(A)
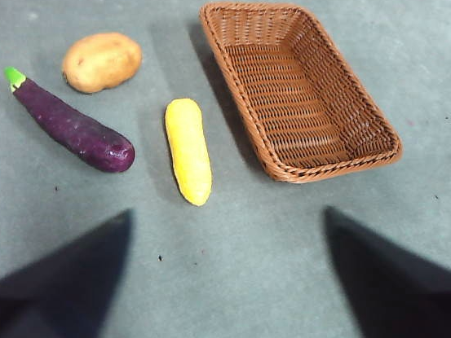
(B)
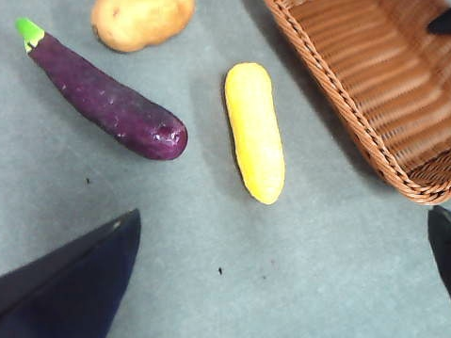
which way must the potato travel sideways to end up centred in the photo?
right
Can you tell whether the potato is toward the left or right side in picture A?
left
